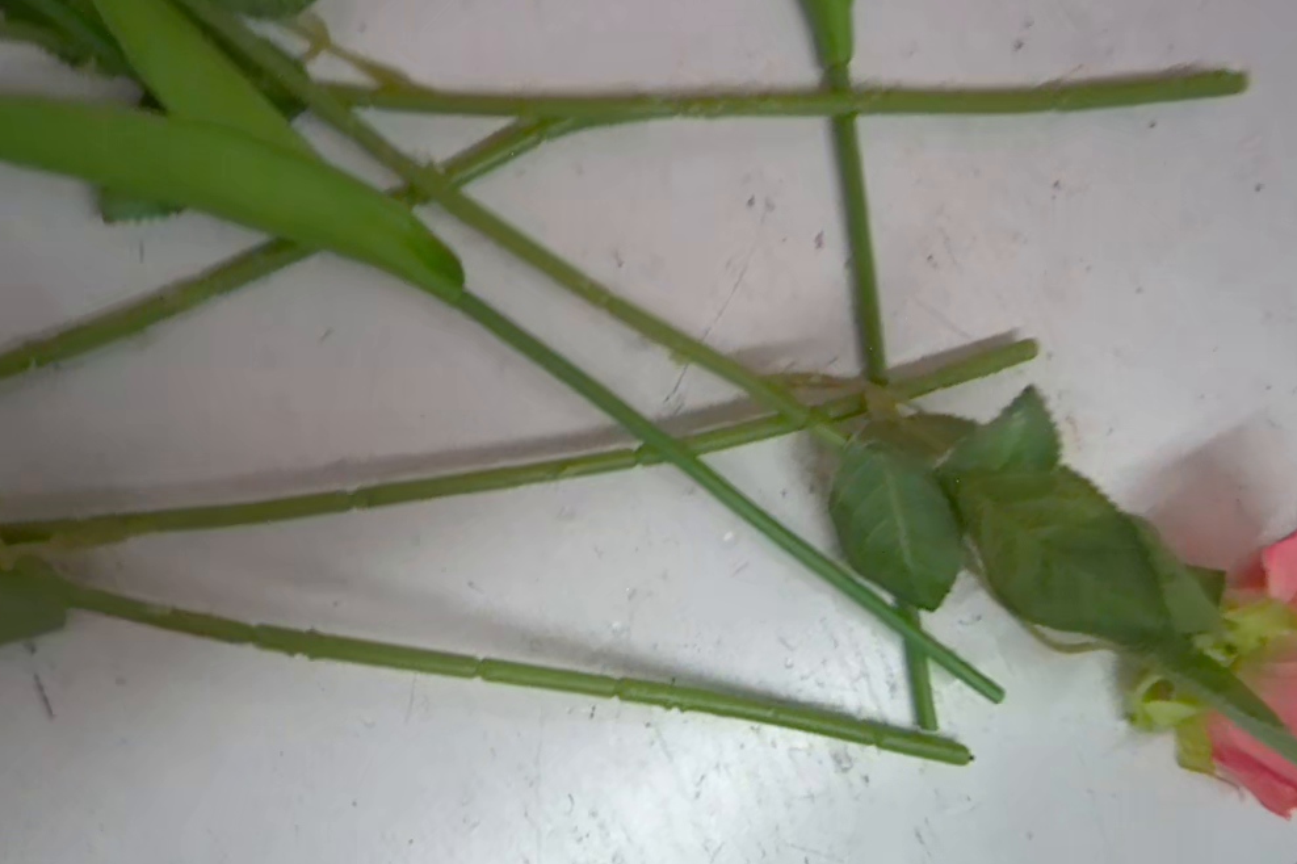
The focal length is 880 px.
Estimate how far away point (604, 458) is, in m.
0.219
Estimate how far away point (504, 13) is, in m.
0.209
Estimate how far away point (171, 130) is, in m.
0.179
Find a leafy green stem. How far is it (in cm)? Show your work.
Position in the image: (1196, 83)
Edges: (354, 105), (1247, 88)
Size in the image = √((1247 − 354)² + (105 − 88)²) = 893 px
Actual size ≈ 23.8 cm
Depth = focal length × actual size ÷ size in the image = 880 × 23.8 ÷ 893 = 23.5 cm
